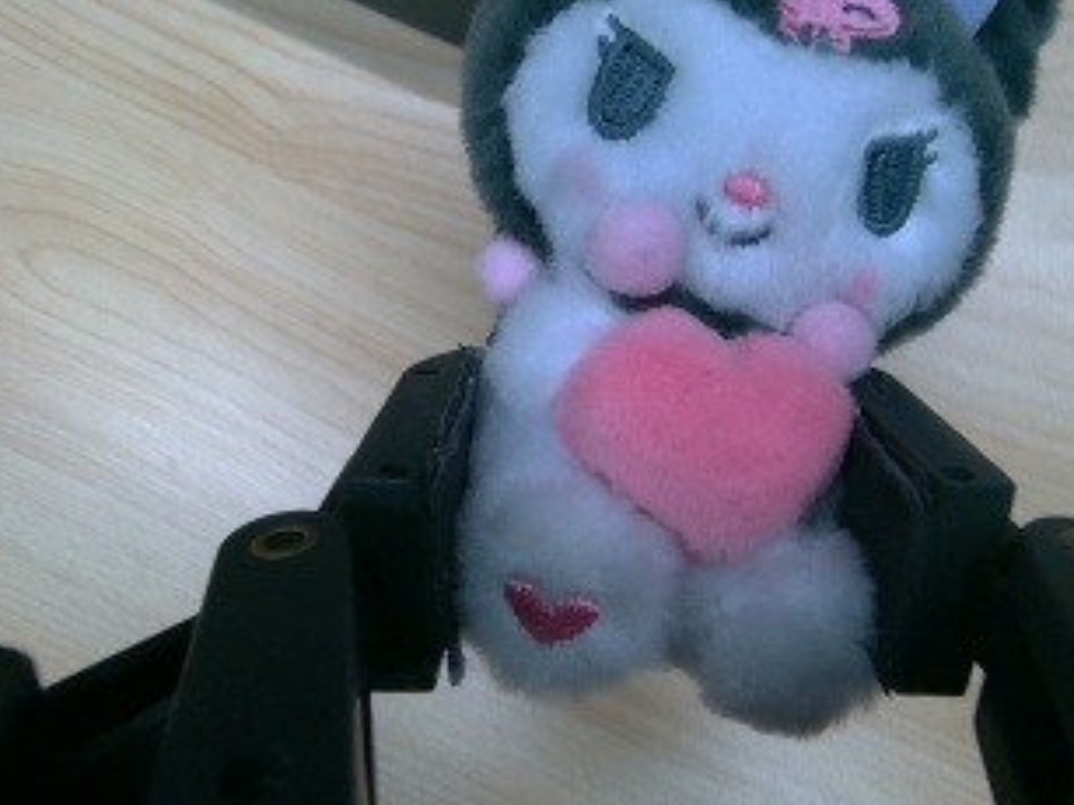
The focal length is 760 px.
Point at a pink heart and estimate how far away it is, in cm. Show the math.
Pixel: (708, 421)
Endpoints: (636, 503), (777, 338)
Apparent size = √((777 - 636)² + (503 - 338)²) = 217 px
Actual size ≈ 2.1 cm
Distance from the camera = focal length · actual size / apparent size = 760 · 2.1 / 217 = 7.4 cm
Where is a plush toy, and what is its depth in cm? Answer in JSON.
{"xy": [736, 120], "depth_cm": 7.0}
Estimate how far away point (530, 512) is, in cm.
7.6
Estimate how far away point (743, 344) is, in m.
0.075
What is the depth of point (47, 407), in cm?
19.1
